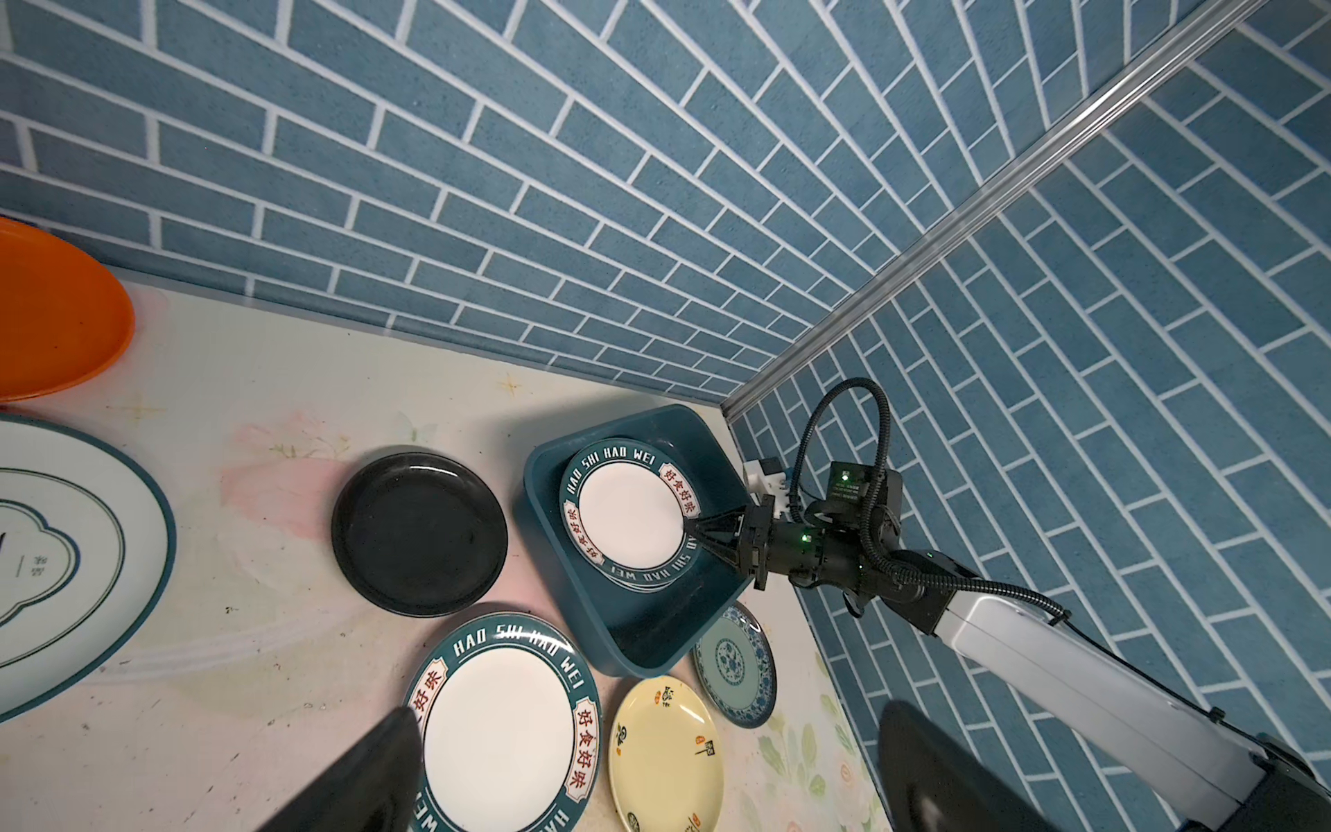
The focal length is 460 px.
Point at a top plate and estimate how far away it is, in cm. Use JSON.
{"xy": [113, 527], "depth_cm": 31.3}
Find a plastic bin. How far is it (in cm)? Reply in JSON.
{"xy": [635, 631], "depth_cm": 53.5}
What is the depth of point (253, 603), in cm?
34.0
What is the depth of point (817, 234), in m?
0.637
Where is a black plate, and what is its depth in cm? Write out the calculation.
Location: (418, 515)
Edge pixels: (419, 452), (419, 616)
Span in pixels = 616 - 452 = 164 px
Physical span ≈ 14.4 cm
Distance = focal length * physical span / span in pixels = 460 * 14.4 / 164 = 40.4 cm
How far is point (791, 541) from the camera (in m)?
0.493
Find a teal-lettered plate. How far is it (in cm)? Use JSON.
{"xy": [626, 492], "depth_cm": 59.4}
